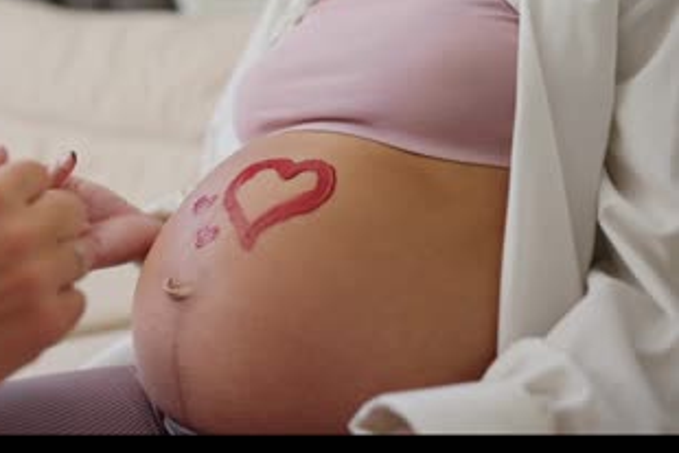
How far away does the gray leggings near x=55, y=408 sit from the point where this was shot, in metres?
Close to 1.445 m.
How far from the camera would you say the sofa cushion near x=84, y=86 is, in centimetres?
The depth is 268.6 cm.
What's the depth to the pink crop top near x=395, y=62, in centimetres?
It's 150.7 cm away.
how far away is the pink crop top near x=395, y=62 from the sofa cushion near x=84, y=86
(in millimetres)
About 1223 mm.
